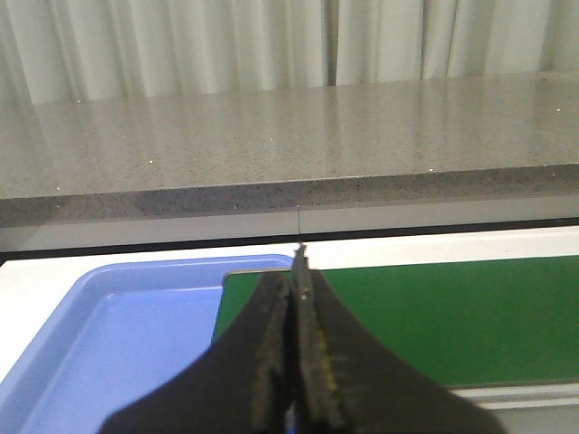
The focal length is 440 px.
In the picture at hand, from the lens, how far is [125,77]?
3.822 feet

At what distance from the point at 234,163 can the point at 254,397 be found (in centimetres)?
60.3

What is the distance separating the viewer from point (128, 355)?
17.34 inches

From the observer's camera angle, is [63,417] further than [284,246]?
No

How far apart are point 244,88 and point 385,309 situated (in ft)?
3.016

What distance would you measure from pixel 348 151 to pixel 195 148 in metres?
0.251

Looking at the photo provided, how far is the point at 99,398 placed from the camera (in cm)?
39.5

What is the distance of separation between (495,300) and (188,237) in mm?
400

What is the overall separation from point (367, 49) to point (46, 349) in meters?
0.996

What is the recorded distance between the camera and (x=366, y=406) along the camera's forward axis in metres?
0.062

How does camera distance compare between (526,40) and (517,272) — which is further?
(526,40)

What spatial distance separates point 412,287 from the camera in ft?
1.328

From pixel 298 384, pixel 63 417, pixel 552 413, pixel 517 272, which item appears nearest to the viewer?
pixel 298 384

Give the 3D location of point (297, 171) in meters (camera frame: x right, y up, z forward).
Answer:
(0.009, 0.035, 0.610)

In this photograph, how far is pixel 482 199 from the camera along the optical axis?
605mm

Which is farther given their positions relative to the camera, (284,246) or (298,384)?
(284,246)

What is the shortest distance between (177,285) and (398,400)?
19.57 inches

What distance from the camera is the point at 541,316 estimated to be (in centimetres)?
35.9

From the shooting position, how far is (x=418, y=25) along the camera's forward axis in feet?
3.594

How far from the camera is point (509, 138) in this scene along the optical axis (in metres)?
0.670

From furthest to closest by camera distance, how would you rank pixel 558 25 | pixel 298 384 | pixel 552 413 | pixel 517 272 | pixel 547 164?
pixel 558 25
pixel 547 164
pixel 517 272
pixel 552 413
pixel 298 384

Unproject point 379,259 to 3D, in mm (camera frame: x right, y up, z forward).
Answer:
(116, -81, 578)

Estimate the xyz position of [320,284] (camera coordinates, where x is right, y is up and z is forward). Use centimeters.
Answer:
(0.7, -2.1, 10.7)
